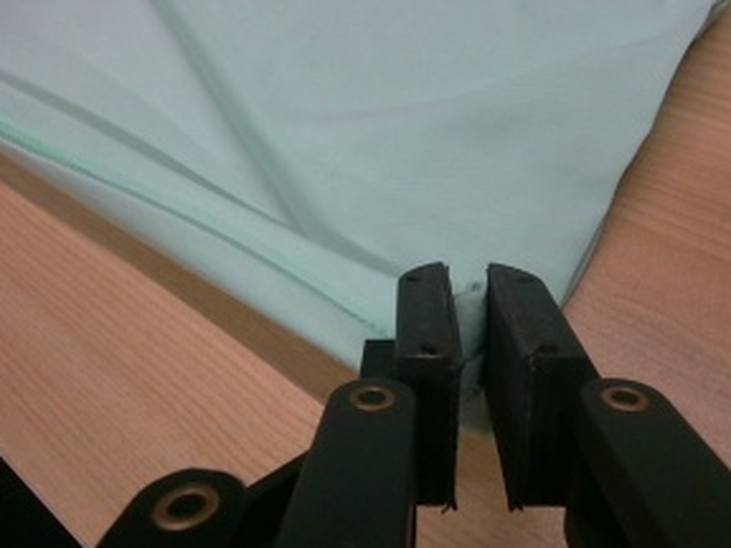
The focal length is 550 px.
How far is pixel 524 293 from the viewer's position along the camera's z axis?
9.1 cm

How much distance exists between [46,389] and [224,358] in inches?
2.19

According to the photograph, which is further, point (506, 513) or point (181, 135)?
point (181, 135)

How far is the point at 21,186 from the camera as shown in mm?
218

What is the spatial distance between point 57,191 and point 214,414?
0.115 meters

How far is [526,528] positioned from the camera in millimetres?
122

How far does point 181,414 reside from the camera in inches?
6.19

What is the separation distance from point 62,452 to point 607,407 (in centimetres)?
15.1

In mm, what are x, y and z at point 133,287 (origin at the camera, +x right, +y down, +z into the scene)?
(-72, 4, 180)

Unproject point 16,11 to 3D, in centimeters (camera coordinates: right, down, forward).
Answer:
(-16.7, -12.7, 28.1)

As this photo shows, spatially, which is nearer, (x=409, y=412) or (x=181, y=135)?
(x=409, y=412)

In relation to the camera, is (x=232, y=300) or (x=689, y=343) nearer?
(x=689, y=343)

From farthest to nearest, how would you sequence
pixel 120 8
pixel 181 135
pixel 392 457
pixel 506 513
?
pixel 120 8
pixel 181 135
pixel 506 513
pixel 392 457

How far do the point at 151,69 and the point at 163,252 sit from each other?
3.66 inches

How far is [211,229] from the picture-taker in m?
0.181

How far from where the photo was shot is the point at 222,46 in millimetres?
229

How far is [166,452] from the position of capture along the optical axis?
0.502 feet

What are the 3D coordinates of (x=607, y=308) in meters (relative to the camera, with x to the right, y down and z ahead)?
(0.065, 0.009, 0.141)

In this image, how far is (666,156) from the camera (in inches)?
6.17

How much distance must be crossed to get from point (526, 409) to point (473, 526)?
64 millimetres

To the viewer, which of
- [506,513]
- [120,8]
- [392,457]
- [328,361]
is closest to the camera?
[392,457]

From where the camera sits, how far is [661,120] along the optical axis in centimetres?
16.3

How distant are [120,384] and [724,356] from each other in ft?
0.537
